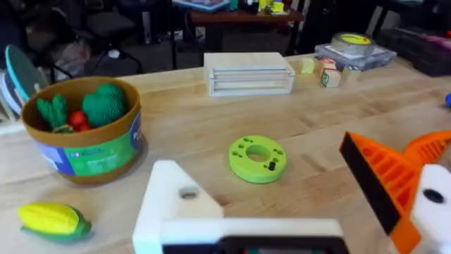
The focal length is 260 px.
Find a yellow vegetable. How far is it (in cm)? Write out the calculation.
Pixel: (52, 220)
Edges: (22, 222), (89, 222)
Span in pixels = 89 − 22 = 67 px
True span ≈ 7.5 cm
Depth = focal length × true span / span in pixels = 260 × 7.5 / 67 = 29.1 cm
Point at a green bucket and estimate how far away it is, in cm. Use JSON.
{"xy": [84, 134], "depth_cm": 28.6}
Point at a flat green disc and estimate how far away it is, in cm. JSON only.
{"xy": [257, 158], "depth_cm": 40.6}
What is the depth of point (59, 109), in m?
0.338
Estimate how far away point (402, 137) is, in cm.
47.1
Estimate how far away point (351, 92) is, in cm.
59.6
